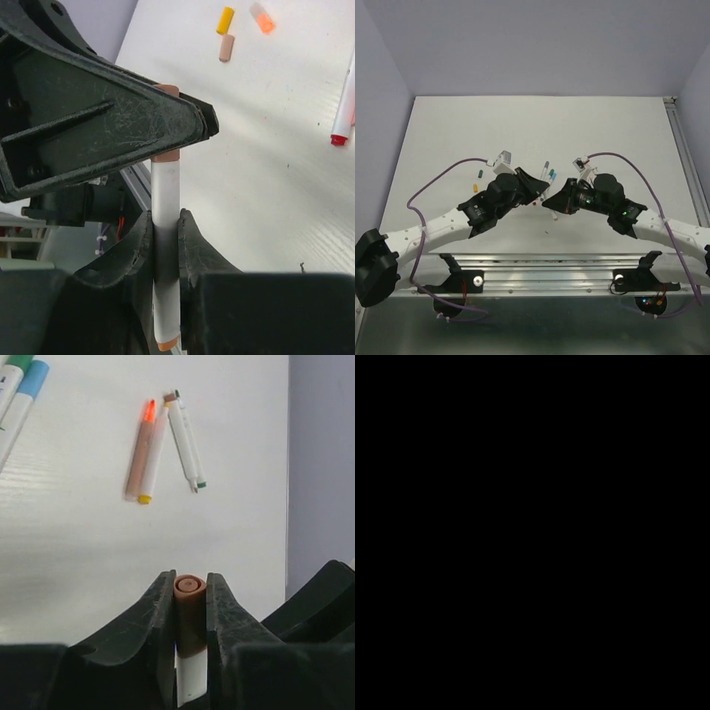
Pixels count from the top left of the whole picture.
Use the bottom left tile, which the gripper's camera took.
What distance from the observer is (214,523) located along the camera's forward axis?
46.7 centimetres

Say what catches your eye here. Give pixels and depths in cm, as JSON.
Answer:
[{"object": "white table", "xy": [73, 553], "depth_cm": 30.4}, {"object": "brown cap", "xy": [189, 607], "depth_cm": 12.3}]

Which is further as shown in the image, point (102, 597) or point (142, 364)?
point (142, 364)

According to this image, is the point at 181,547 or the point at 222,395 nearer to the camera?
the point at 181,547

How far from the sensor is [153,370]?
372 millimetres

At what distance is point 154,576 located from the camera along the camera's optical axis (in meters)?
0.381

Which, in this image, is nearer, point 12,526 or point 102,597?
point 12,526

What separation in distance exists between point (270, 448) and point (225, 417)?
0.483 feet

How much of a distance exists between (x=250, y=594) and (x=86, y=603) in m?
0.305

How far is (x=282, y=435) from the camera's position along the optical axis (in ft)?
2.088

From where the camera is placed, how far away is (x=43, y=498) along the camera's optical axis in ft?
0.926

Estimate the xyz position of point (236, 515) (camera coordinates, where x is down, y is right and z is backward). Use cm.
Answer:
(-2.4, 8.4, -51.1)

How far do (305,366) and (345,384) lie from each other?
90mm

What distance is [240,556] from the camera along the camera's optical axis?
524 millimetres

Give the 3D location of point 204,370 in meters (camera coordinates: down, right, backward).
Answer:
(-0.197, 0.034, -0.444)

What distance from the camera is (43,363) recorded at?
0.270 m

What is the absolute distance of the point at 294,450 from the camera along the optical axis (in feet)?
2.354

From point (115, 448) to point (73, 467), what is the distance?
5.0cm
